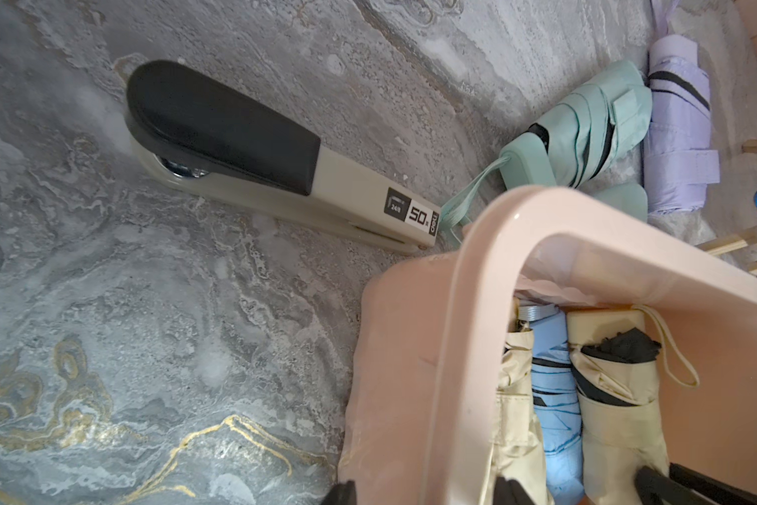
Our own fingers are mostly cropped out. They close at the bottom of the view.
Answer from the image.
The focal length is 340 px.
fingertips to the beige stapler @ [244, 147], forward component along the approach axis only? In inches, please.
3.1
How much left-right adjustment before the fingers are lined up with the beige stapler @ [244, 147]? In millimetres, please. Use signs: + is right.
-69
